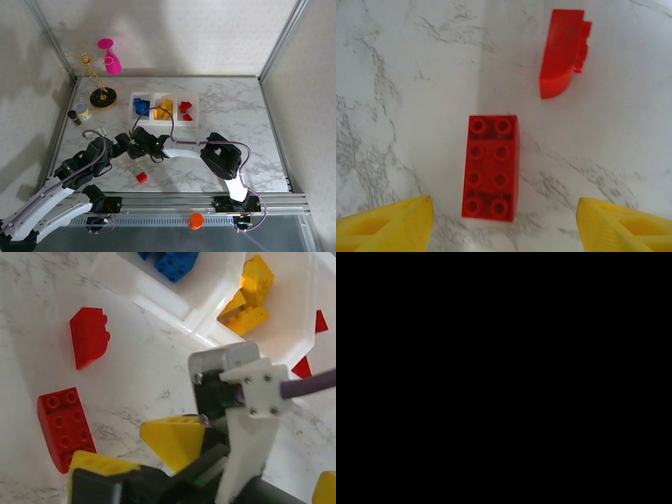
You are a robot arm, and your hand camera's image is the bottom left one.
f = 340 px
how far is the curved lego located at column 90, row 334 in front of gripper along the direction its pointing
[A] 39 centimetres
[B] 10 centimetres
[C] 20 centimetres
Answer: C
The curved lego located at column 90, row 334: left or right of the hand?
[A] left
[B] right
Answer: A
